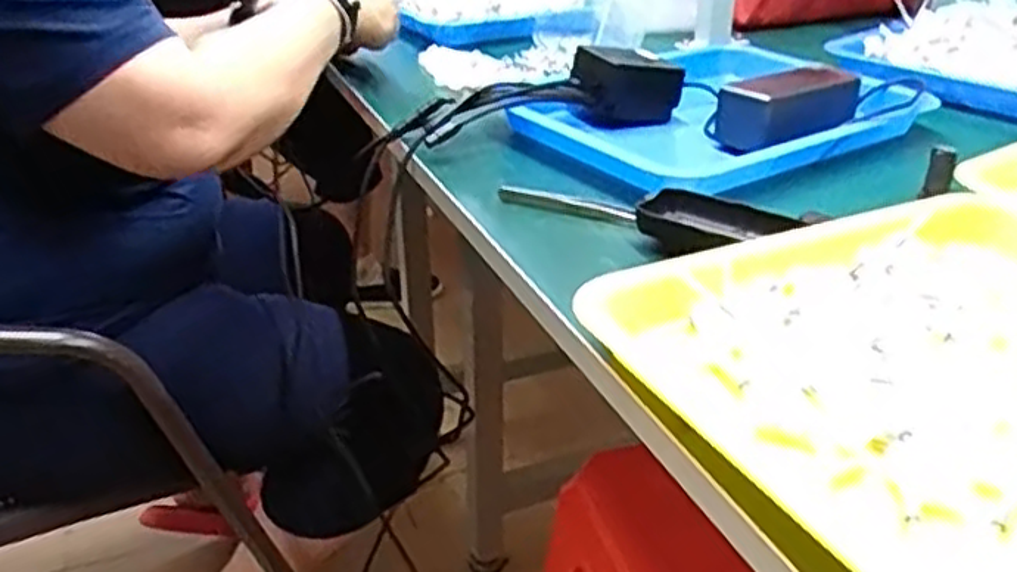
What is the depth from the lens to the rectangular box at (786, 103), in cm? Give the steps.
Edges: (713, 122), (859, 92)
Actual span parallel to the image plane ≈ 12.5 cm
Apparent span = √((859 − 713)² + (122 − 92)²) = 149 px
Focal length ≈ 910 px
Distance from the camera = focal length × actual span ÷ apparent span = 910 × 12.5 ÷ 149 = 76.3 cm
